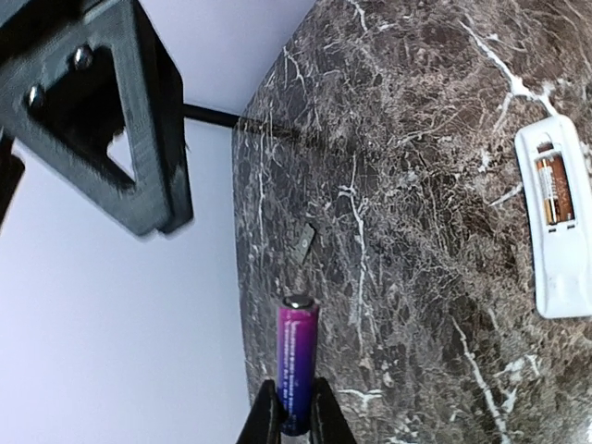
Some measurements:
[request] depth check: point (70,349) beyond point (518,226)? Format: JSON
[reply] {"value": true}
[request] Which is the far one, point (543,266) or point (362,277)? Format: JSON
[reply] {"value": "point (362,277)"}
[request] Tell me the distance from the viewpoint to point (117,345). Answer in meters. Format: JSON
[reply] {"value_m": 0.506}
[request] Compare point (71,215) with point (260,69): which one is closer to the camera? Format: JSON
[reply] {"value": "point (71,215)"}
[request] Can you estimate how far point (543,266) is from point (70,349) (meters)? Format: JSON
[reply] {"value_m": 0.671}
